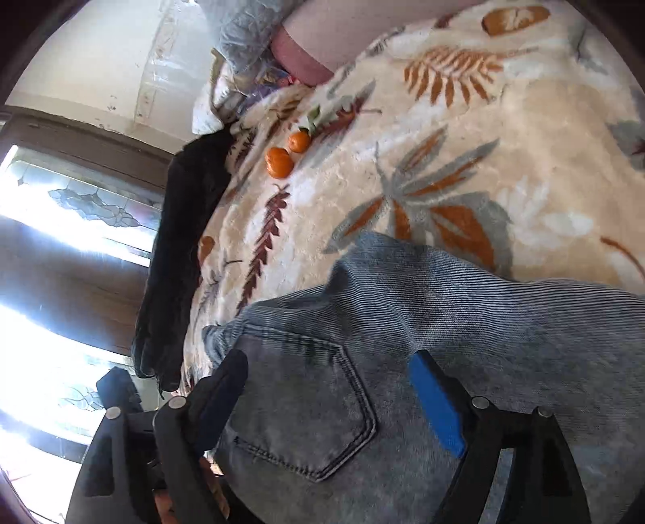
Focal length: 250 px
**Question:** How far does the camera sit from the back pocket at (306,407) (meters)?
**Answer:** 0.156m.

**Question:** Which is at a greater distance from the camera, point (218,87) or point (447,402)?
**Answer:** Point (218,87).

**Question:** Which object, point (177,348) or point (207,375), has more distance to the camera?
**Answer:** Point (177,348).

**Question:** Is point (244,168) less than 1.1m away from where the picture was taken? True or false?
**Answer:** True.

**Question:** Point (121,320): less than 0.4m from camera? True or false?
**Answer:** False.

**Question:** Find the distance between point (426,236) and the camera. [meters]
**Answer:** 0.152m.

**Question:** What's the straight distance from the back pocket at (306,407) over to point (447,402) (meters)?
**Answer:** 0.111m.

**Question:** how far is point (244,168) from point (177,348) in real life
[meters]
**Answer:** 0.429m.

